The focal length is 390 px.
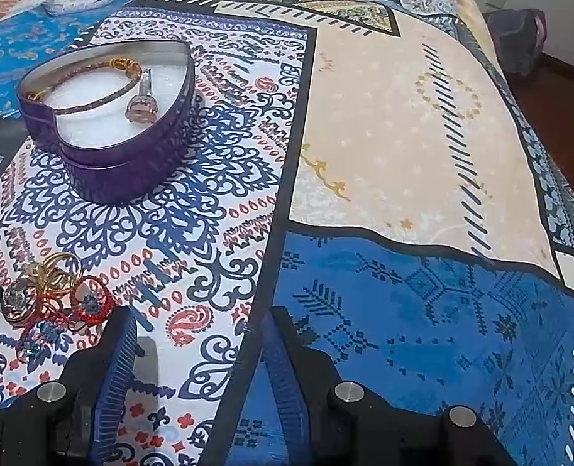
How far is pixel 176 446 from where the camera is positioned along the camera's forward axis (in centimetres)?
9.7

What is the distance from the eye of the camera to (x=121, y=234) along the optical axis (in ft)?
0.510

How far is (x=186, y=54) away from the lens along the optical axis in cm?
19.1

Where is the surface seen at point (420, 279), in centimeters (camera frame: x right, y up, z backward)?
(5.8, -2.0, -15.9)

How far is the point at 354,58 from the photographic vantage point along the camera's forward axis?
268 millimetres

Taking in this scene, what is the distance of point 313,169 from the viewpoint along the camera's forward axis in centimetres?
19.7

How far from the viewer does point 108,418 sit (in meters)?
0.073

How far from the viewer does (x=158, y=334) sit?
130 millimetres

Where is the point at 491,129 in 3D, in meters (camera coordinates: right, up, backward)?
(0.151, 0.071, -0.245)

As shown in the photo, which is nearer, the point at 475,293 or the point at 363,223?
the point at 475,293

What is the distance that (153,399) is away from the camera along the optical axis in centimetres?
11.1

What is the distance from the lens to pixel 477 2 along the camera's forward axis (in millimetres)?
1292

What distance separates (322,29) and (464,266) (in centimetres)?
21.6

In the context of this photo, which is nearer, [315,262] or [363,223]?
[315,262]

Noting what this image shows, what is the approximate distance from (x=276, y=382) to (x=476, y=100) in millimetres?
260

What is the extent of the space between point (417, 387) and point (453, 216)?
10.0cm

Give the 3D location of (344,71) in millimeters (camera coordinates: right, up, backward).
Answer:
(44, 111, -255)

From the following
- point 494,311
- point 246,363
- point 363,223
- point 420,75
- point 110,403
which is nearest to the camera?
point 110,403

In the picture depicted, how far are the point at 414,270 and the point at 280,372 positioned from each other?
3.45 inches

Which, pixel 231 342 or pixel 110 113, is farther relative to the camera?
pixel 110 113

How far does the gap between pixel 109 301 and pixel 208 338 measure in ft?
0.139

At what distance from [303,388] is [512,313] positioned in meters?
0.120

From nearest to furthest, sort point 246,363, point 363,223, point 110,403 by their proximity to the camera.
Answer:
point 110,403 → point 246,363 → point 363,223
